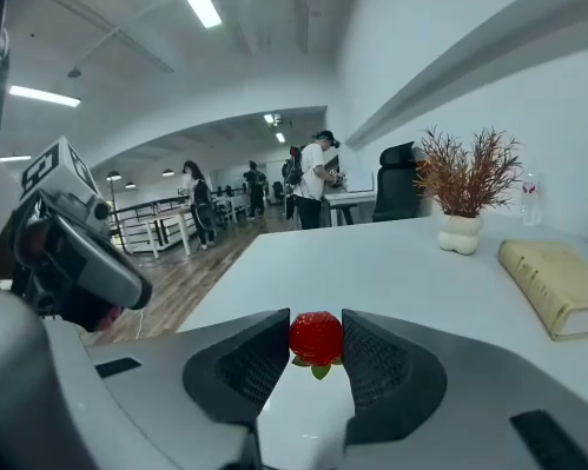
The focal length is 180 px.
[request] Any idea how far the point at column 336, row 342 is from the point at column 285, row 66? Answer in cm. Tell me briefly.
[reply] About 338.3 cm, straight-line.
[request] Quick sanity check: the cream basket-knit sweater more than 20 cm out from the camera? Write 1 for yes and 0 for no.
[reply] This image doesn't seem to have a cream basket-knit sweater in it.
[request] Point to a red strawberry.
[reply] column 317, row 337
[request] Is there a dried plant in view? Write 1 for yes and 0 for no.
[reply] 1
